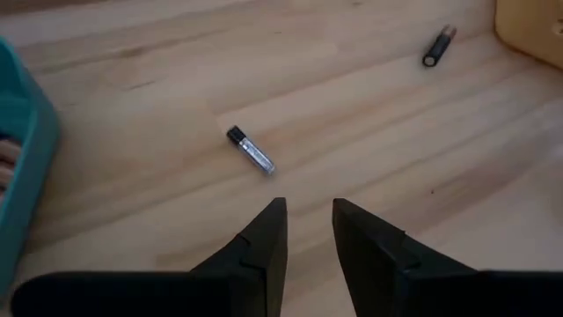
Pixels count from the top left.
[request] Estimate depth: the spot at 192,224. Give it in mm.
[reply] 187 mm.
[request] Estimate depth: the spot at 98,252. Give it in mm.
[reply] 171 mm.
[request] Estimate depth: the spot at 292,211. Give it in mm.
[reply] 203 mm.
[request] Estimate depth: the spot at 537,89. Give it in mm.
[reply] 291 mm.
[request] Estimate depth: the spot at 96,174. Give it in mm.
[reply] 182 mm.
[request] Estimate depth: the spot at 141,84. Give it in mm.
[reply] 205 mm.
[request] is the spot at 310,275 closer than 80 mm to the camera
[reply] No.
